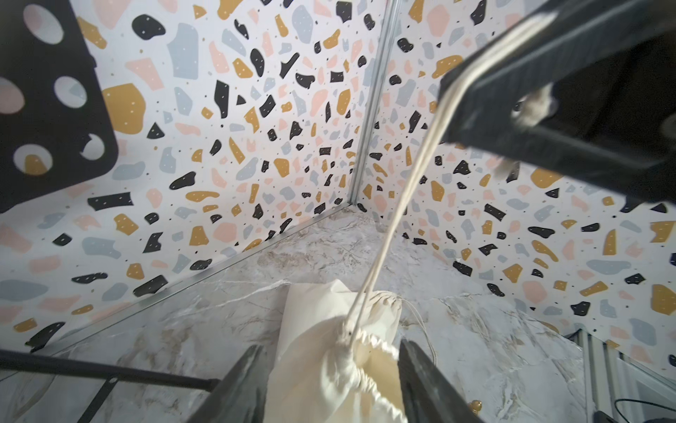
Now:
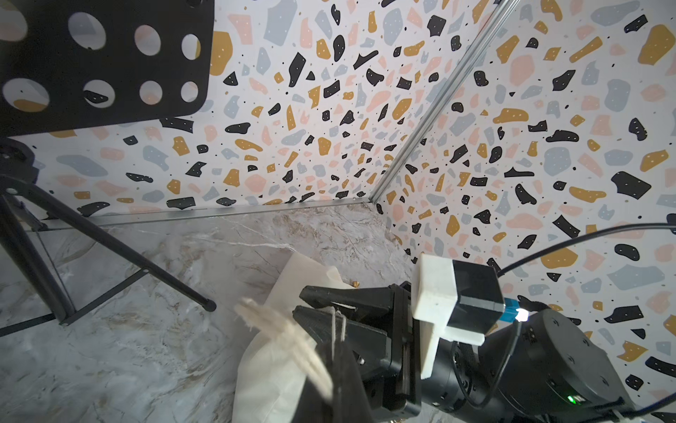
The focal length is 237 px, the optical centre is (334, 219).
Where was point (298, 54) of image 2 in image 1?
[218, 82]
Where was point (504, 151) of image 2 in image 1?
hidden
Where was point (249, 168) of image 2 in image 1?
[213, 219]
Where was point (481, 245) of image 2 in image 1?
[472, 197]
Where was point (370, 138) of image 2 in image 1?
[325, 142]
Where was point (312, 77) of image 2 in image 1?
[242, 101]
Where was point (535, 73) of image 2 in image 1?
[452, 17]
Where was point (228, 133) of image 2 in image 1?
[174, 190]
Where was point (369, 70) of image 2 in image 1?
[297, 74]
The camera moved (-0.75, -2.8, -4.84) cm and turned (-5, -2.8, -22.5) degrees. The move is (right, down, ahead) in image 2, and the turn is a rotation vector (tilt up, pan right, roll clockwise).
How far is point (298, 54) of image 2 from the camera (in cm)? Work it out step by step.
In image 1: (218, 82)
Lens distortion: small, but non-square pixels can throw off triangulation
Depth by eye ≈ 46.0 cm
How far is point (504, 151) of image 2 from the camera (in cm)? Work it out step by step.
In image 1: hidden, so can't triangulate
Depth by eye ≈ 64.2 cm
